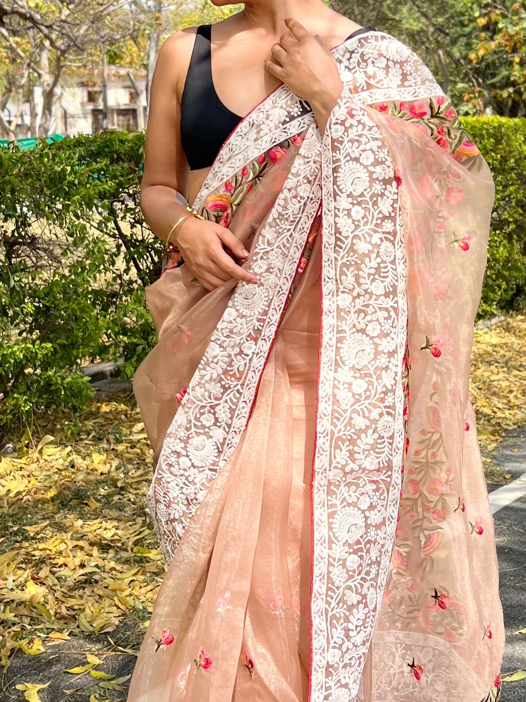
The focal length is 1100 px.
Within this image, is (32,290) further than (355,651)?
Yes

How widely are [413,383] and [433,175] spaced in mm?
449

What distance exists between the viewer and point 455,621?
8.21 feet

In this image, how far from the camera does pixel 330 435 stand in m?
2.21

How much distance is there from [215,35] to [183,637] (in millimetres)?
1257

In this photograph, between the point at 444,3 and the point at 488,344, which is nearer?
the point at 488,344

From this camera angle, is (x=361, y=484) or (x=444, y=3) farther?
(x=444, y=3)

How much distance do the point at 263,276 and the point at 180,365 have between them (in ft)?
0.91

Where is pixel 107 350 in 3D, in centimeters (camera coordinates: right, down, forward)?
(-85, -1, 607)

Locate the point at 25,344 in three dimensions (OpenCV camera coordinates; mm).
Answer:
(-1166, -38, 5479)

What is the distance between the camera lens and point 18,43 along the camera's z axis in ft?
42.7

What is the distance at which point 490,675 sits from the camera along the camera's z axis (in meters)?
2.58

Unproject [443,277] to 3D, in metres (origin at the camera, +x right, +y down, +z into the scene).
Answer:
(0.39, -0.16, 2.35)

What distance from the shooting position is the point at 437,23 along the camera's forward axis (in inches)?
940

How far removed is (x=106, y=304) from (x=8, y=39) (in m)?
7.86

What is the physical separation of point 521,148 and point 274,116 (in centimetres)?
733

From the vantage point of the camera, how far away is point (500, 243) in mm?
8881

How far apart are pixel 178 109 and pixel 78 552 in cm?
256

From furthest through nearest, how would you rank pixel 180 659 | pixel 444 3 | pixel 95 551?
pixel 444 3, pixel 95 551, pixel 180 659

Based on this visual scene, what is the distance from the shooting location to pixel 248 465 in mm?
2203

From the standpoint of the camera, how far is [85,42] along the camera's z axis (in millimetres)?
14350

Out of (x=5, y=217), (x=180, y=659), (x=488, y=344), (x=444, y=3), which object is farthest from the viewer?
(x=444, y=3)

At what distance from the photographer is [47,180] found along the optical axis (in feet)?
18.4
